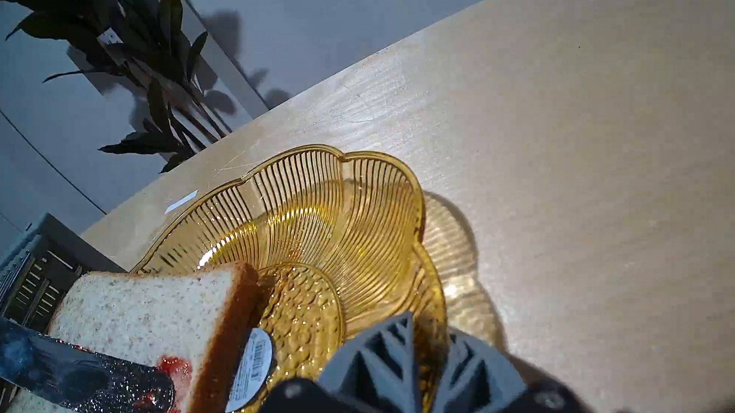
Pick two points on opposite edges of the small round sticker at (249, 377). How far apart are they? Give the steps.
Physical size ~ 3.6 cm
Opposite edges: (239, 408), (266, 332)
Size in the image = sqrt((266 - 239)**2 + (408 - 332)**2) = 81 px
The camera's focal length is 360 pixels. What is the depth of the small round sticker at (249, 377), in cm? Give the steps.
Depth = focal length * physical size / size in the image = 360 * 3.6 / 81 = 16.0 cm
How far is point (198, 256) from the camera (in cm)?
20.3
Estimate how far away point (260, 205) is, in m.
0.205
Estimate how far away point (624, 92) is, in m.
0.170
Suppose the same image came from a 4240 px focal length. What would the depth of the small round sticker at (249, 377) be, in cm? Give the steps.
Depth = focal length * physical size / size in the image = 4240 * 3.6 / 81 = 188.4 cm
